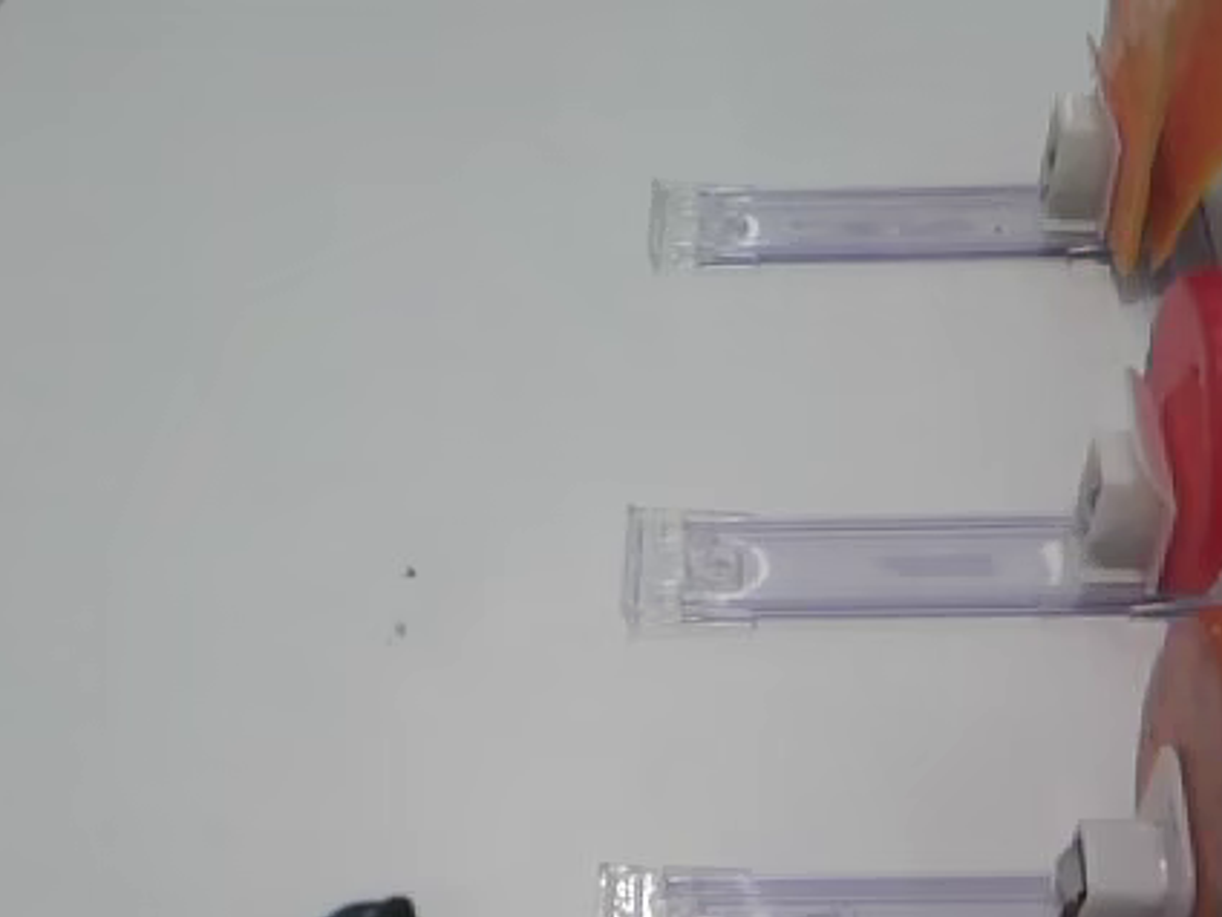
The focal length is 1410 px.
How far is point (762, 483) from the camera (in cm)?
42.0
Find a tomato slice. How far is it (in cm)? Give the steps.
Position in the image: (1194, 382)
Opposite edges: (1197, 269), (1197, 592)
Apparent span = 592 - 269 = 323 px
True span ~ 8.1 cm
Distance from the camera = focal length * true span / apparent span = 1410 * 8.1 / 323 = 35.4 cm
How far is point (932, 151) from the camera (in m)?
0.51
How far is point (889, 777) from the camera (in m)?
0.36
